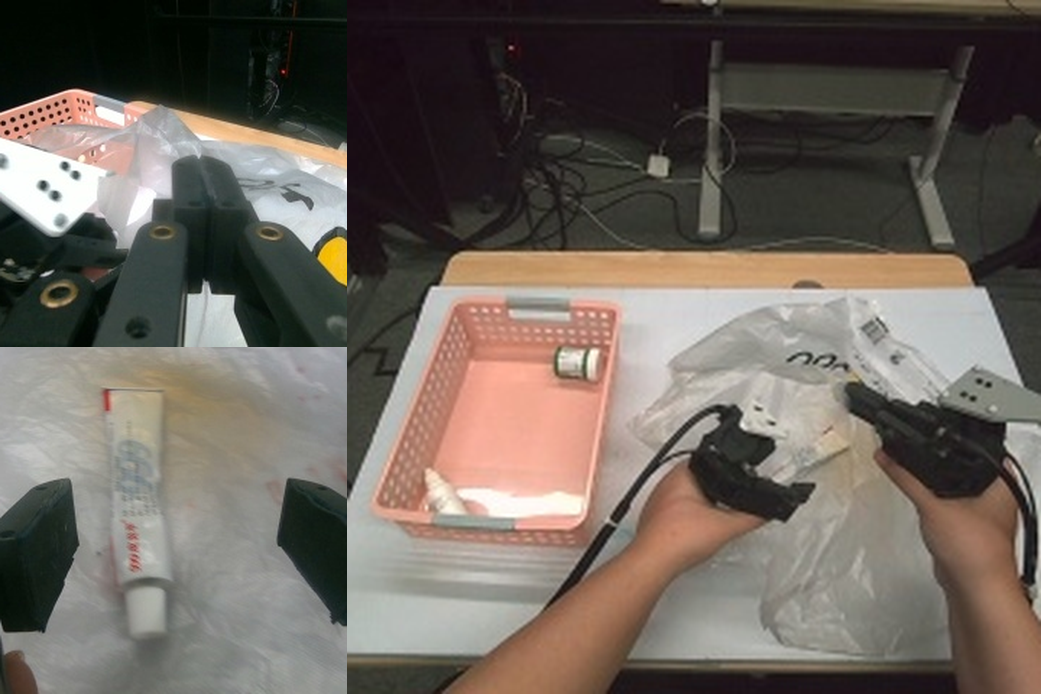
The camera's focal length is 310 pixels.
**Question:** Please tell me whether the spot at [171, 606] or the spot at [296, 467] is farther from the camera.
**Answer:** The more distant is the spot at [296, 467].

**Question:** distance camera the spot at [123, 373]
**Answer:** The depth is 0.183 metres.

**Question:** is the spot at [172, 472] nearer to camera compared to the spot at [272, 415]
(Y/N)
**Answer:** Y.

**Question:** I want to know how far the spot at [80, 497] is from the camera.
**Answer:** Around 0.143 metres.

**Question:** Estimate, in the real 3D scene, the distance from the spot at [123, 373] to the spot at [243, 551].
**Answer:** My estimate is 0.124 metres.

**Question:** Work out how far the spot at [243, 551] is from the camera's viewpoint.
**Answer:** Looks like 0.145 metres.

